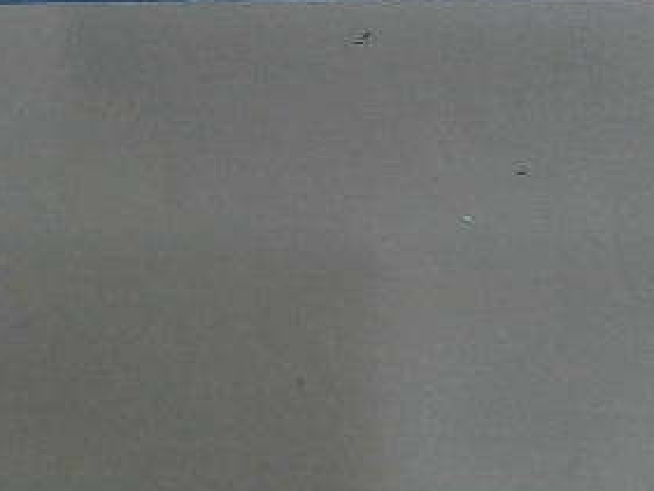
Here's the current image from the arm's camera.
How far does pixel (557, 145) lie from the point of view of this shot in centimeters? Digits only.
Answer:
33.4
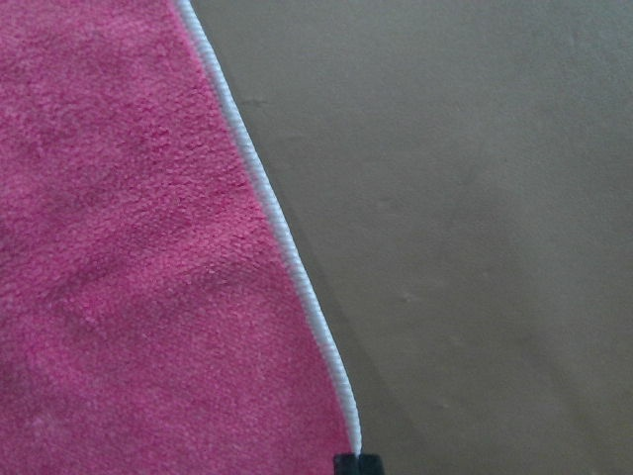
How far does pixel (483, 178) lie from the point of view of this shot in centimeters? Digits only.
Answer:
16.8
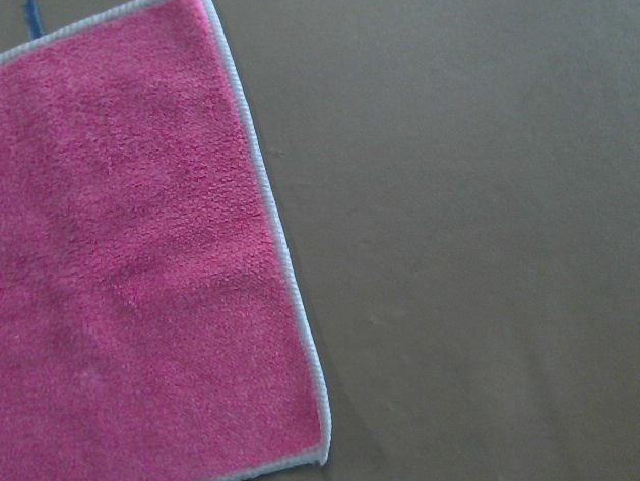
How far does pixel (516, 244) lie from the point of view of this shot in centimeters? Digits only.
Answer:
21.4
